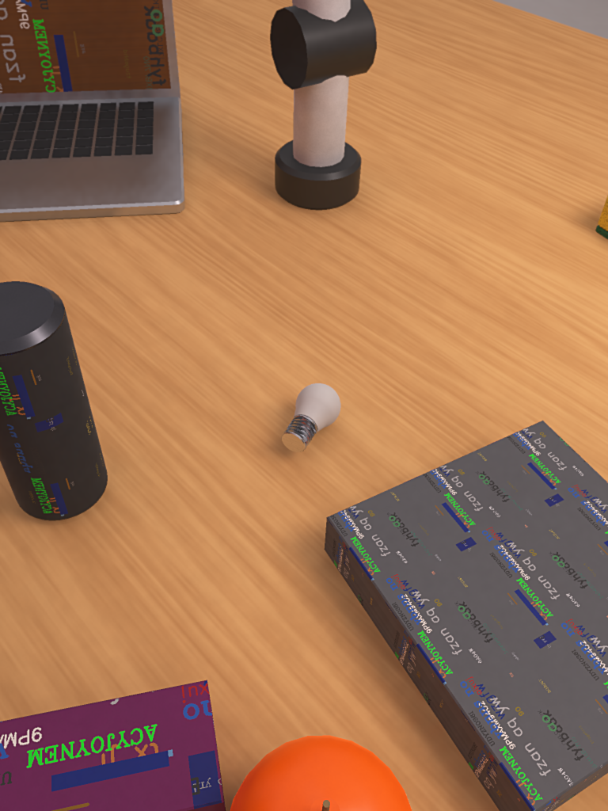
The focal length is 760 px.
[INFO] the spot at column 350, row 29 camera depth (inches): 22.7
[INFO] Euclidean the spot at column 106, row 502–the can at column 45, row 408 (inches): 3.7
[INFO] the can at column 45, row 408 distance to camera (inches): 14.5
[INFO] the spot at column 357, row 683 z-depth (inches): 14.5
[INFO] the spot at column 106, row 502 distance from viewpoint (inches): 17.4
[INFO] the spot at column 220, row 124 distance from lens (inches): 30.6
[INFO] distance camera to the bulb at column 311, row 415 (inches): 18.2
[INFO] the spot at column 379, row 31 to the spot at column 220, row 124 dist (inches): 12.9
